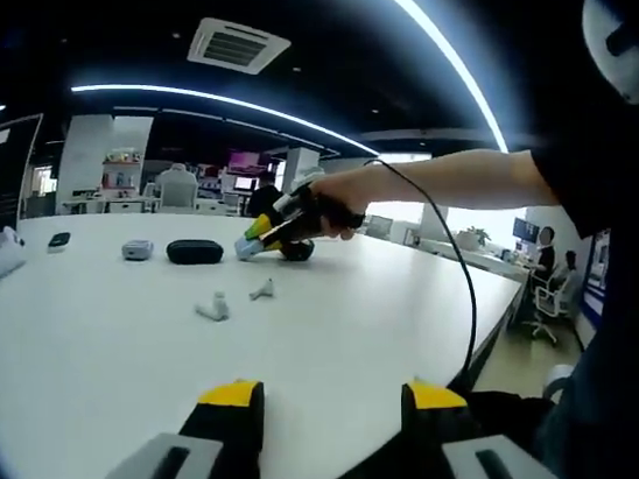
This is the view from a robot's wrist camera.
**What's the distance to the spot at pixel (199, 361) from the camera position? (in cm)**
Approximately 13.0 cm.

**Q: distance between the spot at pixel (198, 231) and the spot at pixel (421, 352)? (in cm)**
My estimate is 61.0 cm.

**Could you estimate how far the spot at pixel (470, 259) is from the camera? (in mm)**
2012 mm from the camera.

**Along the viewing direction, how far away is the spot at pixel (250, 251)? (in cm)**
The camera is 39.4 cm from the spot at pixel (250, 251).

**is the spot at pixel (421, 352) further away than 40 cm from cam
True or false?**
False.

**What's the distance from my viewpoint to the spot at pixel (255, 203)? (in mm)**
Depth: 2522 mm.

